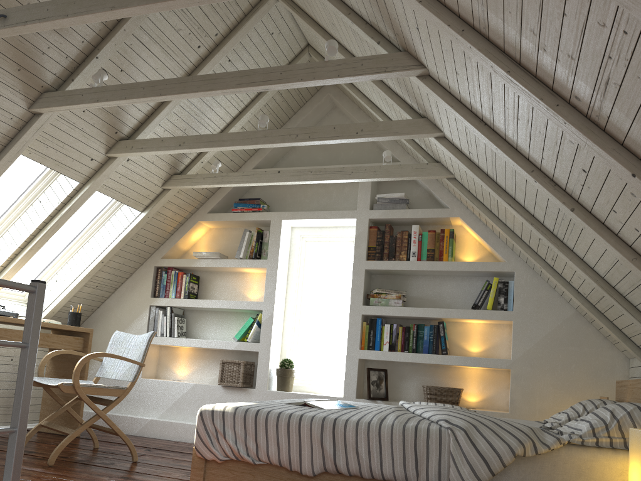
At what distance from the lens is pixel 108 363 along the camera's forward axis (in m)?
3.54

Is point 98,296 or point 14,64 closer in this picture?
point 14,64

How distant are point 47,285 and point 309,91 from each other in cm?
255

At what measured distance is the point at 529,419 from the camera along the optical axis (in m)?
3.44

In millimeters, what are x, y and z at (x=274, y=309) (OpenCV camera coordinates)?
(-354, 526, 4202)

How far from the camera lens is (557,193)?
2113 mm

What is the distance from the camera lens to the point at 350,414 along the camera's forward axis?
7.08 feet

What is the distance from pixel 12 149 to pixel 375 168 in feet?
6.90

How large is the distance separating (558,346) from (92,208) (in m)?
3.46

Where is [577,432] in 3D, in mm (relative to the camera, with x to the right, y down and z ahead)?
(999, 739, 2062)

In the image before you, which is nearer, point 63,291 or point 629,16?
point 629,16

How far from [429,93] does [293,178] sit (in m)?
1.52

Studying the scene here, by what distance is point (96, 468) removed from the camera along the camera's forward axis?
2.89 meters

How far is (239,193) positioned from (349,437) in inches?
121

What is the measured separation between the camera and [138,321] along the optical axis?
457 centimetres

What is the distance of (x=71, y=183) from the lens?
365 centimetres

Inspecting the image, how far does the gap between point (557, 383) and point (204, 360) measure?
270 centimetres

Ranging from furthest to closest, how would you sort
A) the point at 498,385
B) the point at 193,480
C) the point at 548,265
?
1. the point at 498,385
2. the point at 548,265
3. the point at 193,480

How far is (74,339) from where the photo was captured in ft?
13.2

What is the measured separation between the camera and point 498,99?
6.49 ft

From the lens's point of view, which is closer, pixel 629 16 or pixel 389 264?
pixel 629 16

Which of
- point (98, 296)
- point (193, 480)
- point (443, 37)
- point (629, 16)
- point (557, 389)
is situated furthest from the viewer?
point (98, 296)

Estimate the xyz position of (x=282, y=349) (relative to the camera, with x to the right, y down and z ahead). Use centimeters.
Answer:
(-30, 86, 431)
